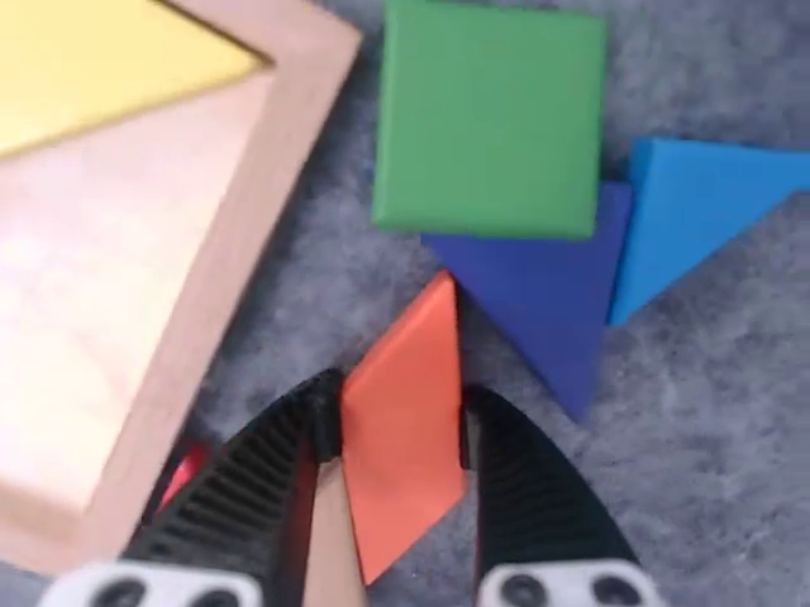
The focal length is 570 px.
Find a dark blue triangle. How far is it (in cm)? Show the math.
Location: (552, 291)
Opposite edges: (499, 328), (631, 215)
Span in the image = sqrt((631 - 499)^2 + (328 - 215)^2) = 174 px
Real span: about 3.2 cm
Depth = focal length * real span / span in the image = 570 * 3.2 / 174 = 10.5 cm
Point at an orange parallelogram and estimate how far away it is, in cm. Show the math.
Location: (405, 430)
Opposite edges: (340, 430), (461, 425)
Span in the image = sqrt((461 - 340)^2 + (430 - 425)^2) = 121 px
Real span: about 2.4 cm
Depth = focal length * real span / span in the image = 570 * 2.4 / 121 = 11.3 cm
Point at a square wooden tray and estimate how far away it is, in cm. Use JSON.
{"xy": [252, 228], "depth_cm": 10.4}
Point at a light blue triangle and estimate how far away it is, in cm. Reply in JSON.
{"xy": [689, 202], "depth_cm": 10.6}
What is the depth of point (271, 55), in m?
0.096
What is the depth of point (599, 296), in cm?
11.1
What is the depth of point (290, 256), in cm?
11.3
